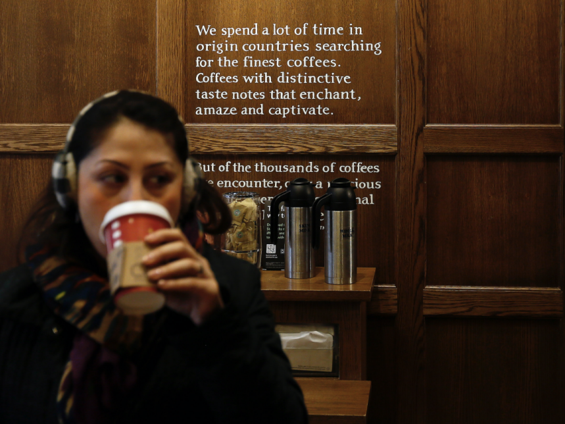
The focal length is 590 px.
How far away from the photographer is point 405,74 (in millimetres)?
2527

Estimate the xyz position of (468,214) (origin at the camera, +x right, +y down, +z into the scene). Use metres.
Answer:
(0.80, 0.01, 2.56)

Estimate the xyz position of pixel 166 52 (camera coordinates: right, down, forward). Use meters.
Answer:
(-0.51, -0.70, 2.58)

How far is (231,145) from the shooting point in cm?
260

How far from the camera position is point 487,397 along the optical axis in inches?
101

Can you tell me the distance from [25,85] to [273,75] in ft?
3.64

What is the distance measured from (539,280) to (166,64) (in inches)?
73.6

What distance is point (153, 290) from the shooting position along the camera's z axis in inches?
30.8

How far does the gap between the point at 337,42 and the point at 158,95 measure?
2.67 ft

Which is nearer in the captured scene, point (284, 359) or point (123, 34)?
point (284, 359)

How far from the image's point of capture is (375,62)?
2563 mm

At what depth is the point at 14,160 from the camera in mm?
2651

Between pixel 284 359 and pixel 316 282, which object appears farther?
pixel 316 282

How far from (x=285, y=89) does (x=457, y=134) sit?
0.77 metres

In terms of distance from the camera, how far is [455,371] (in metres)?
2.58

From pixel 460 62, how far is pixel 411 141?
0.39m

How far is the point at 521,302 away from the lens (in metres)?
2.54

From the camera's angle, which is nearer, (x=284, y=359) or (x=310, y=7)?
(x=284, y=359)

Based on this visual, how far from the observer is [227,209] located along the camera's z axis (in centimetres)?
123

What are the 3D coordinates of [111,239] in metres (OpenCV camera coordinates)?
(-0.24, 0.04, 0.82)

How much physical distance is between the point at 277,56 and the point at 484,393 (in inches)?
67.6
